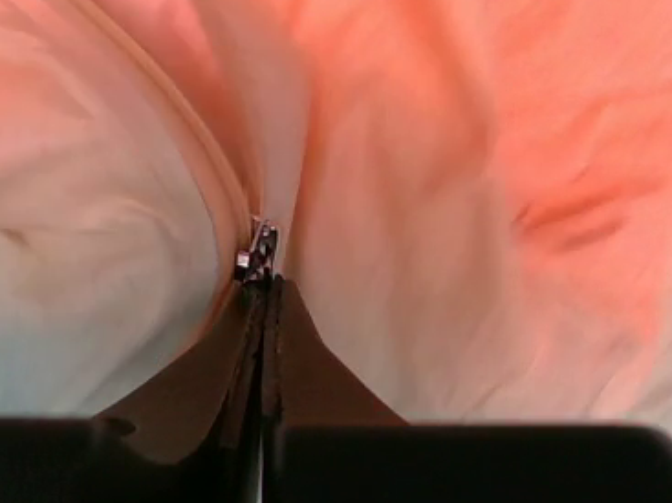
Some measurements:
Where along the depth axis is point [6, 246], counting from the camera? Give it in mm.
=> 242
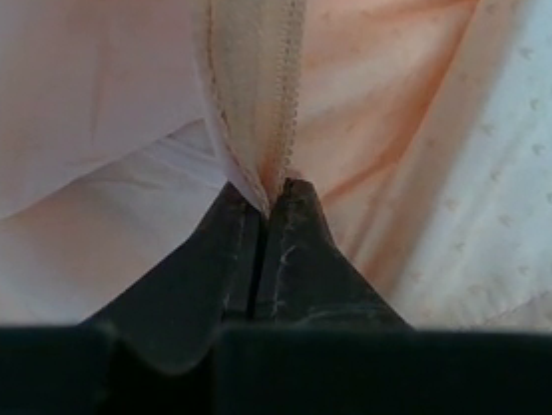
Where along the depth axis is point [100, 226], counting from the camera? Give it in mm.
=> 226
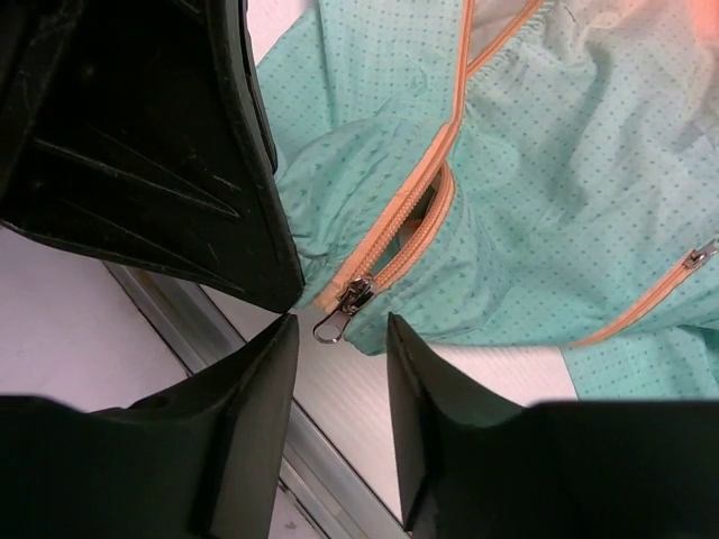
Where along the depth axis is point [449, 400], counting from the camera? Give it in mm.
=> 78
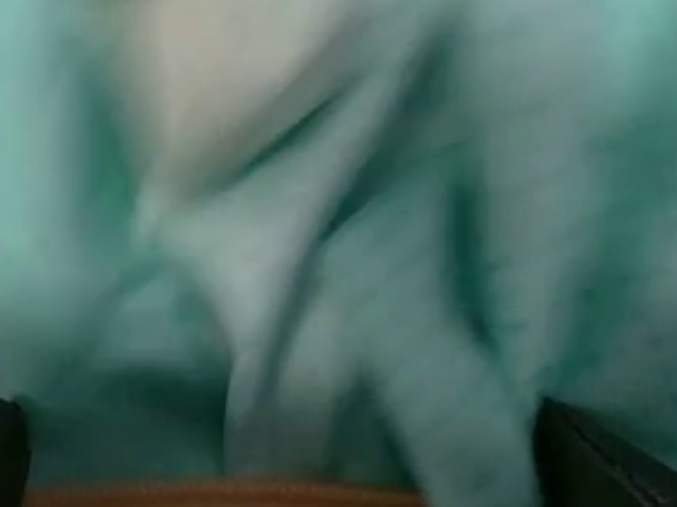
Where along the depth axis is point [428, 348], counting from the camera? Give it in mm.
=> 129
